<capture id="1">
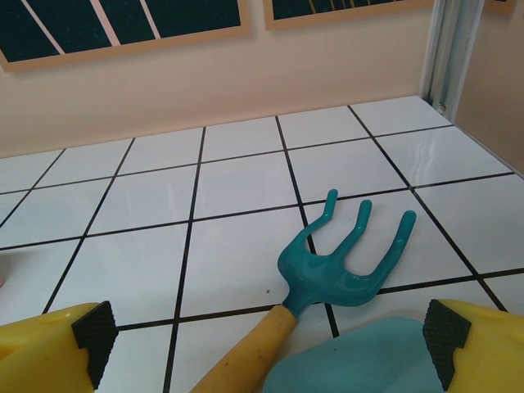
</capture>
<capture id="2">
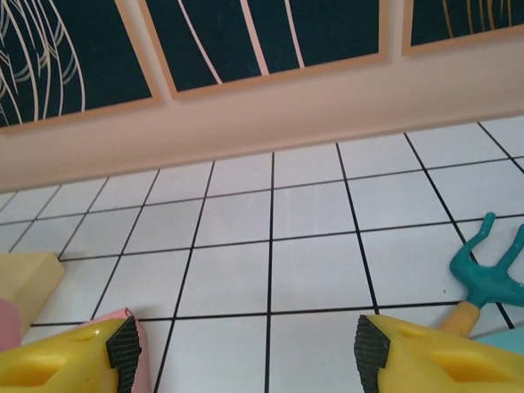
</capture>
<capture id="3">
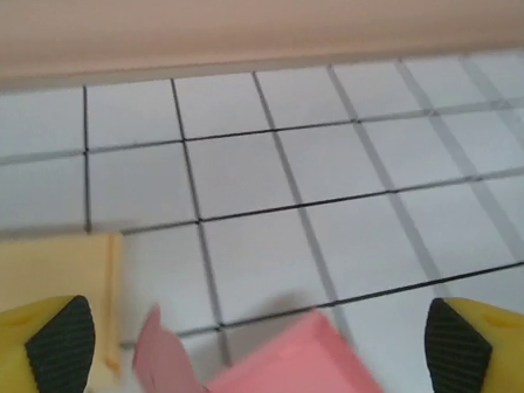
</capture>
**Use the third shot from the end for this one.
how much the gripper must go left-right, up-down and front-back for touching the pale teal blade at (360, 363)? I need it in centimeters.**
That's 4.8 cm to the right, 7.5 cm down and 4.1 cm forward.

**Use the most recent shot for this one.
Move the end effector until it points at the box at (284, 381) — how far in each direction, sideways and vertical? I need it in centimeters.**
Move 2.2 cm to the right and 24.0 cm down.

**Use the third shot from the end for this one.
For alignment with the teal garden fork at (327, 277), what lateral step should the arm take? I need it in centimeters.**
Around 4.1 cm to the right.

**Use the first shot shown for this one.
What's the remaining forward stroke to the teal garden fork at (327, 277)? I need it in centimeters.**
10.2 cm ahead.

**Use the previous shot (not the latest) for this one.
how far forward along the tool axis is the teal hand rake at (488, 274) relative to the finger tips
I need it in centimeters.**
Looks like 18.6 cm.

